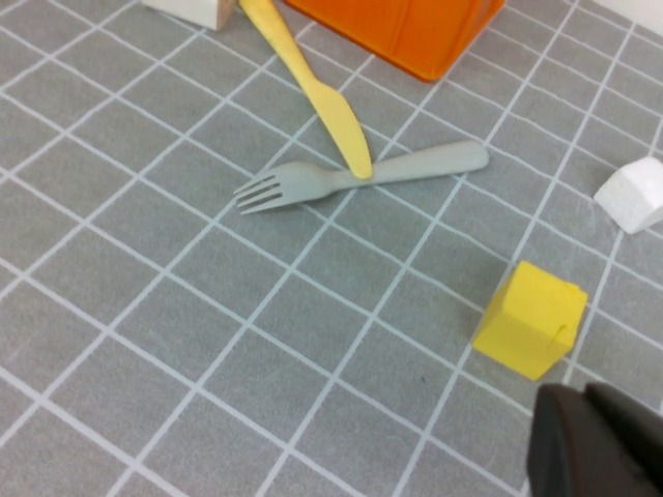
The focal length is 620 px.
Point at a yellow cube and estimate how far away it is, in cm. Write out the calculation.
Pixel: (531, 319)
Opposite edges: (509, 368), (555, 276)
Size in pixels = √((555 − 509)² + (368 − 276)²) = 103 px
Physical size ≈ 5.0 cm
Depth = focal length × physical size / size in pixels = 620 × 5.0 / 103 = 30.1 cm
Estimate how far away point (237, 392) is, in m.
0.276
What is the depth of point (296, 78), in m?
0.394
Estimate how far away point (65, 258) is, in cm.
29.7
